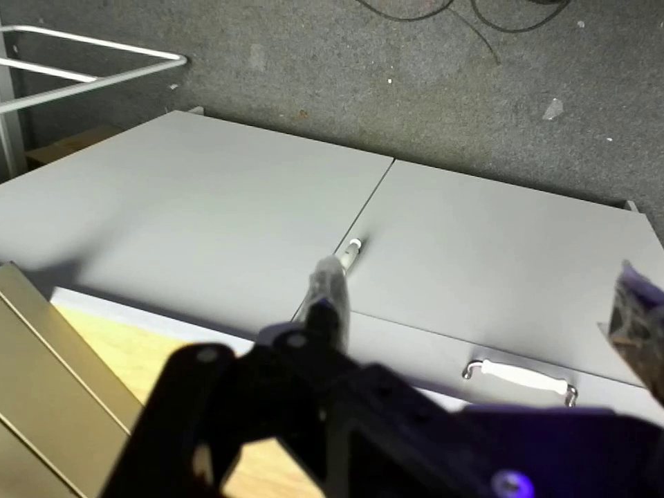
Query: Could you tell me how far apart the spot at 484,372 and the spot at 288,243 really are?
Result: Estimated: 38.3 cm.
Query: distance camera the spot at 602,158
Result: The depth is 109.6 cm.
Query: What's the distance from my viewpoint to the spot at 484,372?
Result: Estimated at 57.3 cm.
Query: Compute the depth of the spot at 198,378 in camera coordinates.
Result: 10.2 cm.
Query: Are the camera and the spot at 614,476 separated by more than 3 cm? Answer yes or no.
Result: Yes
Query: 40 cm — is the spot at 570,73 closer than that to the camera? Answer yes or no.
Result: No
